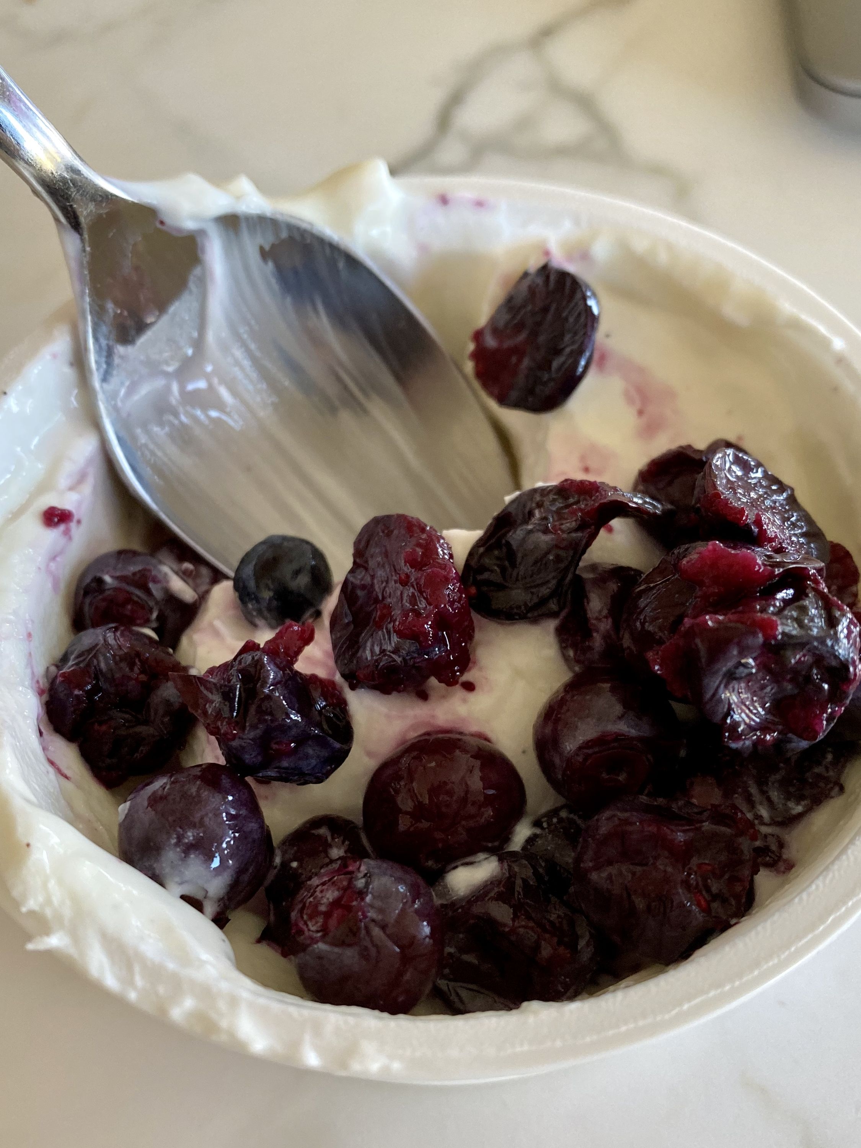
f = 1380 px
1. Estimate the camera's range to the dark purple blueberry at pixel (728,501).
Approximately 117 mm.
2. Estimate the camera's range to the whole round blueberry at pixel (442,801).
Approximately 114 mm.
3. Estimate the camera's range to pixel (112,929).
Approximately 103 mm.
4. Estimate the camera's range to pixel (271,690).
Approximately 113 mm.
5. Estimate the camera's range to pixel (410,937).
Approximately 105 mm.
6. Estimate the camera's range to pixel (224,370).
Approximately 142 mm.
